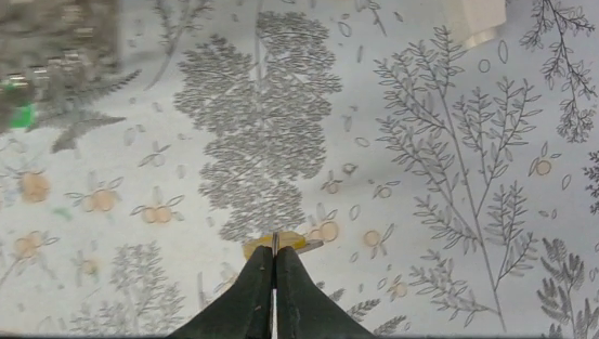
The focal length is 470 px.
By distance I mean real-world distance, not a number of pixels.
Checking: how far is point x=186, y=47 from point x=160, y=99? Roughly is fine.
32 mm.
Work out how far point x=221, y=197 is from point x=476, y=264. Roughly is fine.
146 mm.
Looking at this photo, what's the depth of point x=160, y=99? Roughly is fine.
261 mm.
What's the distance to point x=490, y=3 from the camera position? Roughly is fine.
216 mm.
What's the camera's distance to point x=318, y=38? Roughly is fine.
253 mm.
